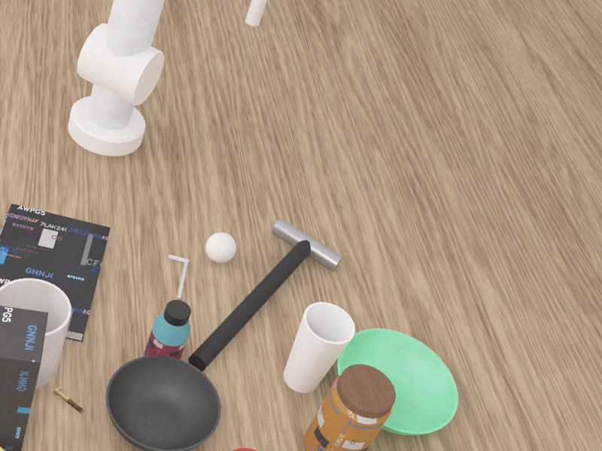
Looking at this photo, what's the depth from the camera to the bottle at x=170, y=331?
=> 1.07 metres
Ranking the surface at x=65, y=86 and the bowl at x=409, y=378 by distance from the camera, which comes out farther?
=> the surface at x=65, y=86
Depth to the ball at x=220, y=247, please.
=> 1.26 metres
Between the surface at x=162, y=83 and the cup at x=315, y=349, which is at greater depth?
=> the surface at x=162, y=83
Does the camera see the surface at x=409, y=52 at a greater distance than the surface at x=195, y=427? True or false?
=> true
